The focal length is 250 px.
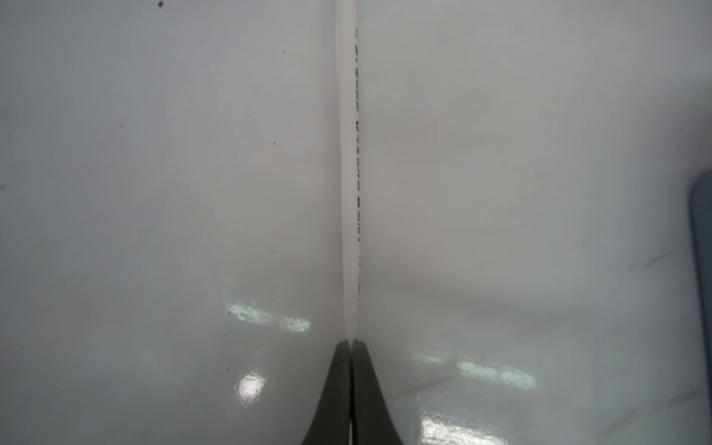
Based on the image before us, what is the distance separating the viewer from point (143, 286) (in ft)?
0.32

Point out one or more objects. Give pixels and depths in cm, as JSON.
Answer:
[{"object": "white straw", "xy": [349, 173], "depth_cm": 10.4}]

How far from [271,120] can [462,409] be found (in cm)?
13.4

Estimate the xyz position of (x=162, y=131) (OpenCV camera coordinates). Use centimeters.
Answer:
(-8.0, -3.4, 10.4)

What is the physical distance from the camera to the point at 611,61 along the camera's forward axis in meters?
0.12

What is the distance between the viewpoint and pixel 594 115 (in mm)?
112

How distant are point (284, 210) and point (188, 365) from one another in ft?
0.22

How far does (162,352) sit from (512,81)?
18.1 centimetres

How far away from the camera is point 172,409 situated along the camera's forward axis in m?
0.09

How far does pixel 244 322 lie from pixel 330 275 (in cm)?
3.7

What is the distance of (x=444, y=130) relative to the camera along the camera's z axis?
0.11 meters

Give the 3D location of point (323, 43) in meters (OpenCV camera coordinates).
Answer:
(-0.013, -0.072, 0.109)

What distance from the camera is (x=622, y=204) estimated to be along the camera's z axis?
0.11 meters

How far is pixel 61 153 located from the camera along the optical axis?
0.334ft

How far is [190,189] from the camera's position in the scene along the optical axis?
0.10 metres
